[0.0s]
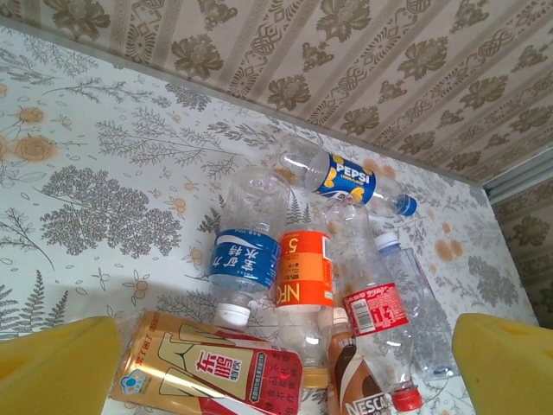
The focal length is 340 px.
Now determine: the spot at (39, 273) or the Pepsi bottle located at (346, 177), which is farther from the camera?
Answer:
the Pepsi bottle located at (346, 177)
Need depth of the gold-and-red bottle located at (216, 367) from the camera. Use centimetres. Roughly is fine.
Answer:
25 cm
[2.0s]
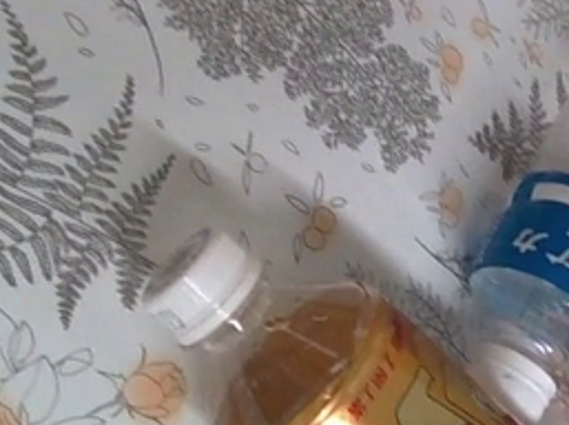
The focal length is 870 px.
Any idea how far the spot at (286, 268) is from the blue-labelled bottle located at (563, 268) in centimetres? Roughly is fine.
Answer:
9 cm
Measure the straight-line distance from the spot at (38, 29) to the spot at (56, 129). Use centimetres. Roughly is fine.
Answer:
3 cm
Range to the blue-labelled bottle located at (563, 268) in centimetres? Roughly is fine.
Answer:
29 cm
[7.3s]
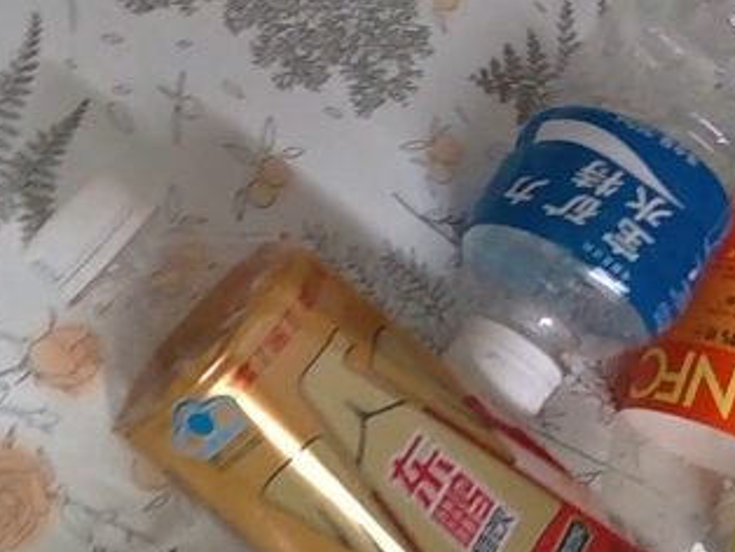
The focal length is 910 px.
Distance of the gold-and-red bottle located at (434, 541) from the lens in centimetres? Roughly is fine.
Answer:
21 cm
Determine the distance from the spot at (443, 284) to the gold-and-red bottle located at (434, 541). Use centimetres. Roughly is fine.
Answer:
10 cm
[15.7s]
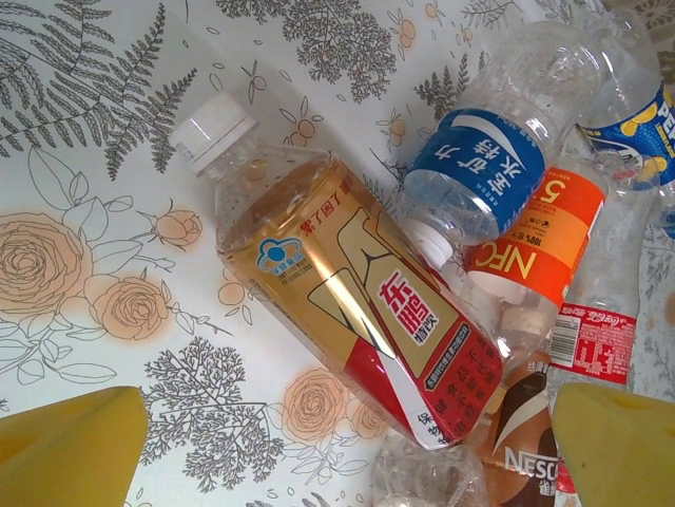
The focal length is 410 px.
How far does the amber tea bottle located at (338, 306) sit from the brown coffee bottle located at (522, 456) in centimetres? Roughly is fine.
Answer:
17 cm
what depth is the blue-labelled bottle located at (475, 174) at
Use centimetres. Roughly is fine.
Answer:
20 cm
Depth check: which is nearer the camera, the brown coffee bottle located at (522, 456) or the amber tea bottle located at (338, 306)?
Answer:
the amber tea bottle
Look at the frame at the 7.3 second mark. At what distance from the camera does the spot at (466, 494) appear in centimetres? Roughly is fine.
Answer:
21 cm
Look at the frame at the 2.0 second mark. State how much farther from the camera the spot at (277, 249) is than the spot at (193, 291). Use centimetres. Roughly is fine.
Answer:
7 cm
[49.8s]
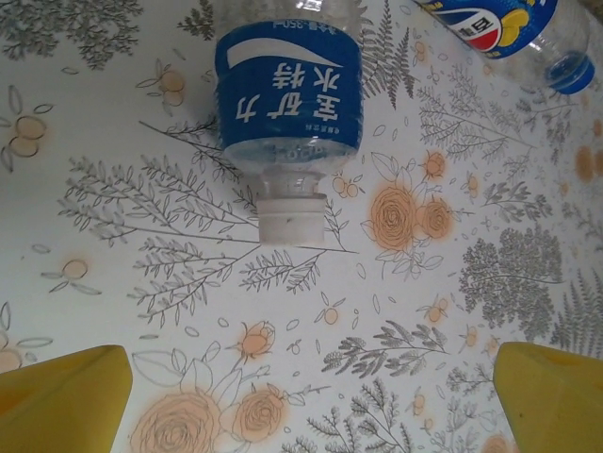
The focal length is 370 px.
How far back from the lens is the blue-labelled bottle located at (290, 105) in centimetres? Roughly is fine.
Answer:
14 cm
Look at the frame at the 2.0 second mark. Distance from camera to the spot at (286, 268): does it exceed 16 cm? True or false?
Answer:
true
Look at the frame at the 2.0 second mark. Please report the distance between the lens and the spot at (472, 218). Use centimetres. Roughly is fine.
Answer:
34 cm
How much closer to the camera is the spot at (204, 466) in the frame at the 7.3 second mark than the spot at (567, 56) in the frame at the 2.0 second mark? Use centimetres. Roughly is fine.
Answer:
19 cm
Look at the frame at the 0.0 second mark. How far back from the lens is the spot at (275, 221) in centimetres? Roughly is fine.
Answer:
34 cm
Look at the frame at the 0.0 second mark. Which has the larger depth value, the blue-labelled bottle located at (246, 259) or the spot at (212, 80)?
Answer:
the spot at (212, 80)
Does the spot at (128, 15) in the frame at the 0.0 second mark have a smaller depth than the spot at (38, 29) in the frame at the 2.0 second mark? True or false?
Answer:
false
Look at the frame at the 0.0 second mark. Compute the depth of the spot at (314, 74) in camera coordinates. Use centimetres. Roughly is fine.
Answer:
48 cm
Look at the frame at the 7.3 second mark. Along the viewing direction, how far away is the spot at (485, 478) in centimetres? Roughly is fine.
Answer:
22 cm
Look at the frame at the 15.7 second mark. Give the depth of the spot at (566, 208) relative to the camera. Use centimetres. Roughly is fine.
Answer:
24 cm
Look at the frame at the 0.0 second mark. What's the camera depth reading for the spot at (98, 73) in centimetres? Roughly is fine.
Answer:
39 cm
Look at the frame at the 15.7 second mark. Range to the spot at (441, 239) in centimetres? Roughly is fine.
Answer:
21 cm
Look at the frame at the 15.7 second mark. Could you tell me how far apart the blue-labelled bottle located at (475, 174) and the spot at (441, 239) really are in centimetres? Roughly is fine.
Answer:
4 cm
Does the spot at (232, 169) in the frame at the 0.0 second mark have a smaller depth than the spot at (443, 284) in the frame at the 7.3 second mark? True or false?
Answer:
false
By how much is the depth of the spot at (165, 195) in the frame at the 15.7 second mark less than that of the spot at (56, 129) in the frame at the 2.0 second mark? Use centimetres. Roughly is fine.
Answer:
8 cm
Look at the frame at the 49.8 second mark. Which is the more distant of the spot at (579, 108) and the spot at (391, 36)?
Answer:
the spot at (579, 108)
